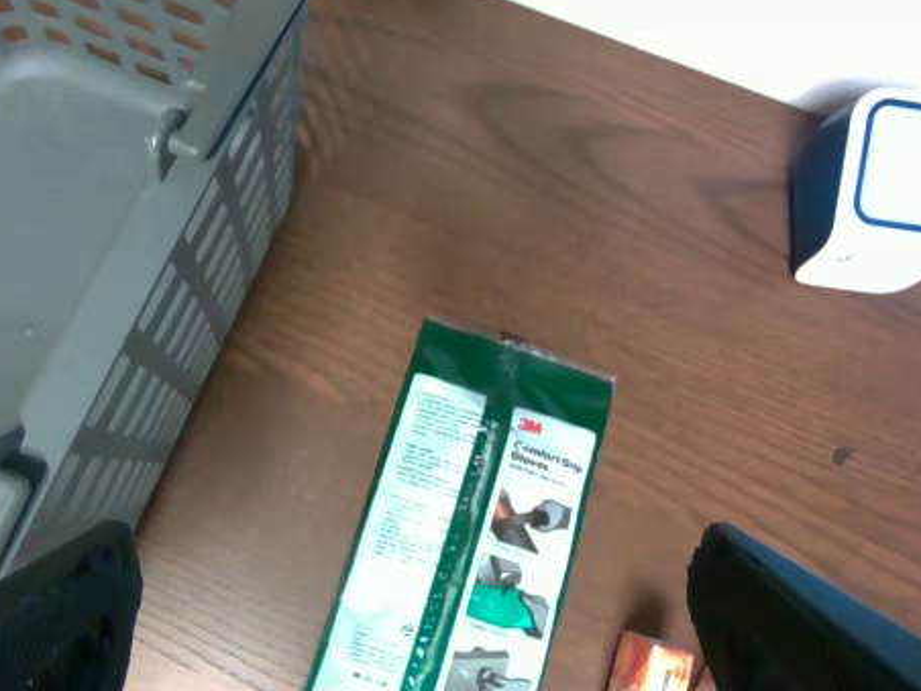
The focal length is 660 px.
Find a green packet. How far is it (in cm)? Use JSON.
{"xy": [449, 606], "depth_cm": 40.3}
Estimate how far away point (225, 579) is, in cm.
40.7
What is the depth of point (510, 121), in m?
0.51
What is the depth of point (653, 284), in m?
0.48
